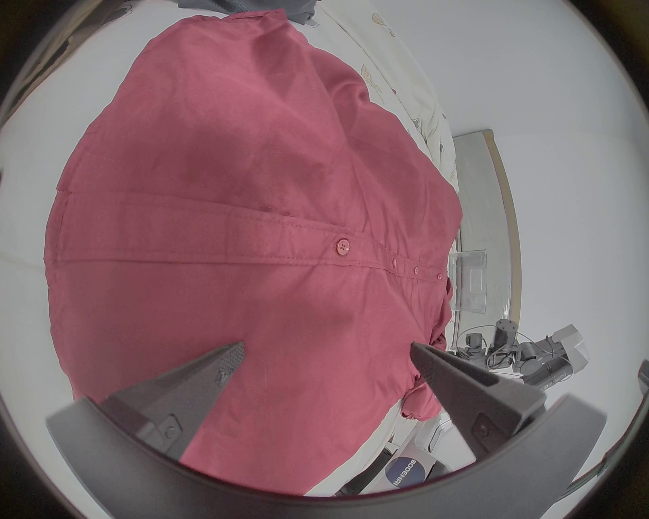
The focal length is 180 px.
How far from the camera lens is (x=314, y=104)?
90mm

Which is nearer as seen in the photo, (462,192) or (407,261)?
(407,261)

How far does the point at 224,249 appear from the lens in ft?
0.250

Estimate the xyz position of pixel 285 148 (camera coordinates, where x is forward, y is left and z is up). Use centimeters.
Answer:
(8.4, 2.1, 6.1)

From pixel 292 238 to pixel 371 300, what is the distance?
10.0cm

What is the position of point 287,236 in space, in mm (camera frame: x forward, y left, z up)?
(99, 21, 13)

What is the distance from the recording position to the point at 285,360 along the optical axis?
0.099m

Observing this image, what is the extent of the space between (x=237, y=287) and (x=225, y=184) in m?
0.050

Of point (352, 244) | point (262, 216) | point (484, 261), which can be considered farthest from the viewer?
point (484, 261)

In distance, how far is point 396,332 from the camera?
0.643 ft

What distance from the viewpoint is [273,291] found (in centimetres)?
9.6

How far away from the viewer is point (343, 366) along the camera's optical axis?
0.438 feet

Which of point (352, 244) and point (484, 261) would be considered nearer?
point (352, 244)

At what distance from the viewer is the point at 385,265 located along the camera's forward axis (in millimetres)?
180

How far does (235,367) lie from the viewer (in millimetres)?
76

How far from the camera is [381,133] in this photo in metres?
0.152

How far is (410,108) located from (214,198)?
0.591 m

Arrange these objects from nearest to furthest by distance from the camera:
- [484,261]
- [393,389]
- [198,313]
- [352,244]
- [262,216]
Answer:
1. [198,313]
2. [262,216]
3. [352,244]
4. [393,389]
5. [484,261]

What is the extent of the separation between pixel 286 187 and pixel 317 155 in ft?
0.099

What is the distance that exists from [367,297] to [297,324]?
7.5 centimetres

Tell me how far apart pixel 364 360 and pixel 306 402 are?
71 mm

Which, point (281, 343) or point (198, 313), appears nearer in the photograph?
point (198, 313)

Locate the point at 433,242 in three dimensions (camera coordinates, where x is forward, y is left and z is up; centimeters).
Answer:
(28.6, -19.7, 3.0)
